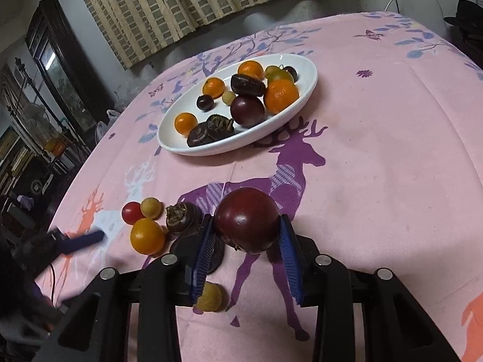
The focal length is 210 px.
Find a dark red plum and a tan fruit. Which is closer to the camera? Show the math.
Dark red plum: pixel (246, 220), depth ≈ 10.6 cm
Tan fruit: pixel (210, 298), depth ≈ 12.8 cm
Depths: 10.6 < 12.8
Closer to the camera: dark red plum
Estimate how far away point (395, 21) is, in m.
0.342
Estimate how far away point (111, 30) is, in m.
0.931
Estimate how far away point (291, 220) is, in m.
0.165
